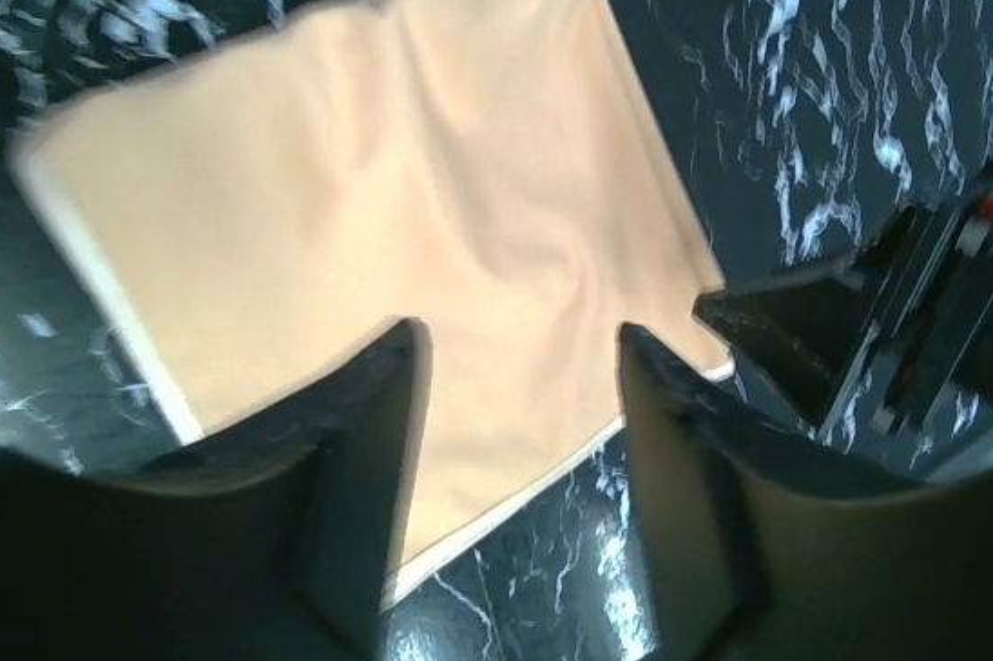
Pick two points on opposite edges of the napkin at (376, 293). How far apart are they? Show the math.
True size ≈ 26.0 cm
Edge pixels: (148, 382), (678, 176)
Apparent size = √((678 - 148)² + (382 - 176)²) = 569 px
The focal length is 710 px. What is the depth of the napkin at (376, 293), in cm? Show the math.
Distance from the camera = focal length × true size / apparent size = 710 × 26.0 / 569 = 32.4 cm
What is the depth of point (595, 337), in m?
0.356
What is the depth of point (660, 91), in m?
0.363
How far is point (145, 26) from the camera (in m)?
0.249
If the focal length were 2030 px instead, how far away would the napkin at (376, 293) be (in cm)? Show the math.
Distance from the camera = focal length × true size / apparent size = 2030 × 26.0 / 569 = 92.8 cm
